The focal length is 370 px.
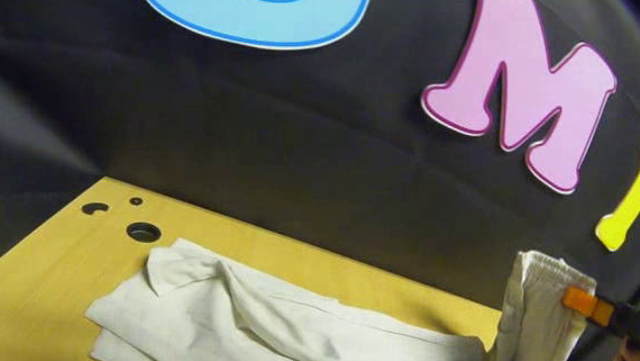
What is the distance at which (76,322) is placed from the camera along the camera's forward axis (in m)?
0.278

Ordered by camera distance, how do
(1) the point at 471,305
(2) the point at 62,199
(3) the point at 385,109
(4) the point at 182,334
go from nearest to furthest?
(4) the point at 182,334, (3) the point at 385,109, (2) the point at 62,199, (1) the point at 471,305

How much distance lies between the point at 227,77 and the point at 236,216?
272 mm

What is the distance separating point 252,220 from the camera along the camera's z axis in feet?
1.965

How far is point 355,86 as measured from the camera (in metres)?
0.451

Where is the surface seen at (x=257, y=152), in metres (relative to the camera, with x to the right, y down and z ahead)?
(-0.088, -0.046, 0.514)

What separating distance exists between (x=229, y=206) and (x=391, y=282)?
12.72 inches

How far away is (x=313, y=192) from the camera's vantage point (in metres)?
0.553

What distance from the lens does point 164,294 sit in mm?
368

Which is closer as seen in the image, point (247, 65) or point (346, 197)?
point (247, 65)

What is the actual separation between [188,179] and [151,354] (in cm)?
34.2

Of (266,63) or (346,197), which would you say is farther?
(346,197)

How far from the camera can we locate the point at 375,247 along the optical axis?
0.611m

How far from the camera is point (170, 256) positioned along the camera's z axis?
0.402m

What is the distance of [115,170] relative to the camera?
0.543 m

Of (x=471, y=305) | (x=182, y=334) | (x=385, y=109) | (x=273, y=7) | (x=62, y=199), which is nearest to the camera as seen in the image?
(x=182, y=334)

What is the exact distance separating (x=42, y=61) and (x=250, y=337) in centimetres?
53.1

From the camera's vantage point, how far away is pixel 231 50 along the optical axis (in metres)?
0.420

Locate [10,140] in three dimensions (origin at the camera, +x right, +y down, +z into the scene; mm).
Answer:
(-495, -102, 432)

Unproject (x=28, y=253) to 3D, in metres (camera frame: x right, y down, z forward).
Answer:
(-0.358, 0.098, 0.330)

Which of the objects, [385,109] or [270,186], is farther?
[270,186]

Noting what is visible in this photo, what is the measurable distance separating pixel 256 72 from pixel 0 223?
0.560 meters

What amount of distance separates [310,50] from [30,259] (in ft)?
1.515
